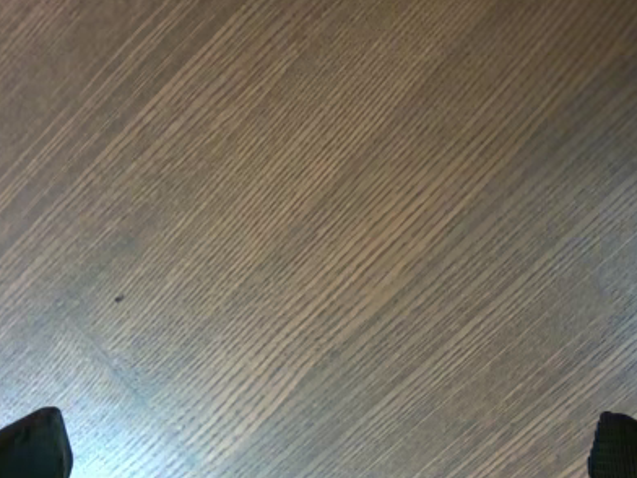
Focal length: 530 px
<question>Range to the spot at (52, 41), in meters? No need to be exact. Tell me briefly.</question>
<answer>The depth of the spot at (52, 41) is 0.25 m.</answer>
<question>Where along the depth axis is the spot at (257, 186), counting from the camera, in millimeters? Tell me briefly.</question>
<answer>From where the picture was taken, the spot at (257, 186) is about 241 mm away.</answer>
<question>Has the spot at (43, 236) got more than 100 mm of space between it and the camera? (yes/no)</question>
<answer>yes</answer>
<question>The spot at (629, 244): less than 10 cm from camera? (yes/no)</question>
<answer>no</answer>
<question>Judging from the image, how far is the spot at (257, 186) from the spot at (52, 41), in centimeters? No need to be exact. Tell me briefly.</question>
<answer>The estimated distance from the spot at (52, 41) to the spot at (257, 186) is 12 cm.</answer>
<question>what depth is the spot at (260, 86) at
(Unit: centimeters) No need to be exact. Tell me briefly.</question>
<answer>The range from the camera to the spot at (260, 86) is 24 cm.</answer>
